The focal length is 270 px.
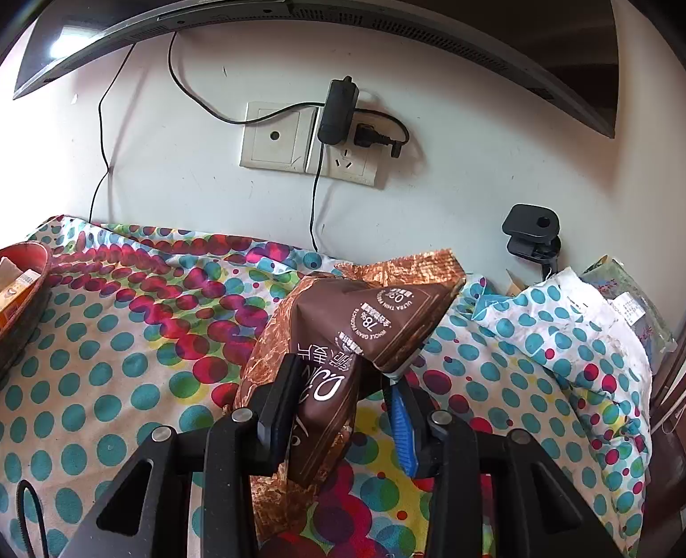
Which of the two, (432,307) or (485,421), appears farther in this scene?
(485,421)

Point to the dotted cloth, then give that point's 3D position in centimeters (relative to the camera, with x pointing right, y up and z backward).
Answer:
(119, 349), at (-18.9, -5.6, -16.9)

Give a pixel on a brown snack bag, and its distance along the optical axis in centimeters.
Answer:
(369, 322), 9.1 centimeters

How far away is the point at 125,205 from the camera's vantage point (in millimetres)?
321

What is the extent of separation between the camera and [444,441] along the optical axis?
0.062m

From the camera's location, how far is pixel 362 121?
281 millimetres

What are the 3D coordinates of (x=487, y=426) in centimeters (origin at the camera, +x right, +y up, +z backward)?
(12.1, -12.0, -17.9)

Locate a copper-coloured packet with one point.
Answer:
[266, 349]

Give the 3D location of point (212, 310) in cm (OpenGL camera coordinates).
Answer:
(-12.7, -2.9, -24.4)

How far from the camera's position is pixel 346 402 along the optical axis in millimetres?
86

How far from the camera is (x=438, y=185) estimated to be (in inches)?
12.72

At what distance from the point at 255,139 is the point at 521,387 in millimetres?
409

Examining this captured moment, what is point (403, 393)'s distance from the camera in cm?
8.7

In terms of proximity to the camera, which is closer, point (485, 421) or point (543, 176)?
point (485, 421)

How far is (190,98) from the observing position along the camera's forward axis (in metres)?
0.260

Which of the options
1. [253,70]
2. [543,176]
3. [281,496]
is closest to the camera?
[281,496]

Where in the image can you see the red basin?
(26,260)

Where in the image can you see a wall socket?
(306,140)

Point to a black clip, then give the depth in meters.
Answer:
(531, 233), 0.278 meters

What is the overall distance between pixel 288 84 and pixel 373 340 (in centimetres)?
31.7

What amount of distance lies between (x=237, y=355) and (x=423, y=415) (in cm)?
17.0

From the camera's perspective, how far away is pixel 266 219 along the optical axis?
345 mm

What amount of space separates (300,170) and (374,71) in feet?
0.510
